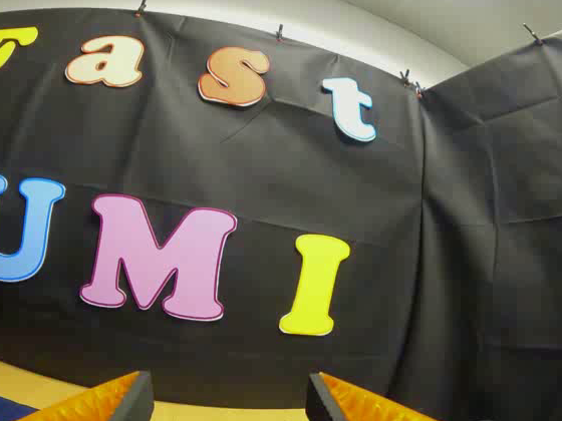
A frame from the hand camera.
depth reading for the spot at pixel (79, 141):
70.2 centimeters
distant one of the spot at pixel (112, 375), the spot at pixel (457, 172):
the spot at pixel (457, 172)
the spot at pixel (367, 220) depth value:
94.2 centimeters
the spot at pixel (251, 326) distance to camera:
75.9 centimeters
